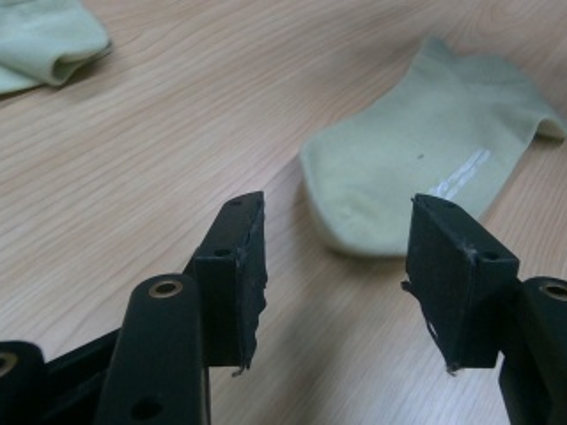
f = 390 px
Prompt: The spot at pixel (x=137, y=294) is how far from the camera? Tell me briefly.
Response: The depth is 7 cm.

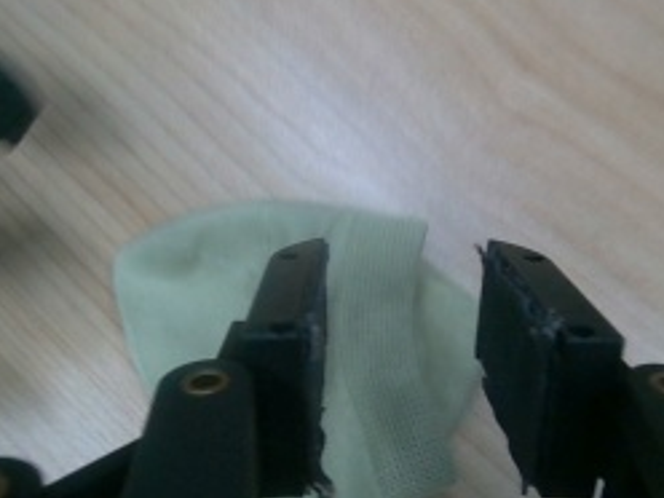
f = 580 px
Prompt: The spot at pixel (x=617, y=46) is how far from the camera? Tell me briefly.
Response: The depth is 18 cm.

